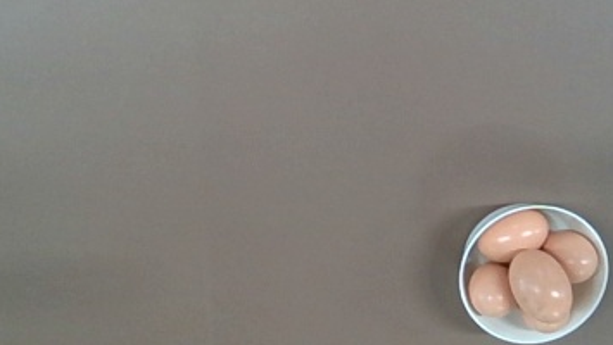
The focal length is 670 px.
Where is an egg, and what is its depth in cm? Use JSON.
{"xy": [520, 232], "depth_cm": 53.0}
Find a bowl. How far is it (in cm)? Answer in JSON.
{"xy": [508, 326], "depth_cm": 54.6}
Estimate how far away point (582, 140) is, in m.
0.552
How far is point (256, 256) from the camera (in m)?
0.581
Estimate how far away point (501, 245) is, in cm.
53.2
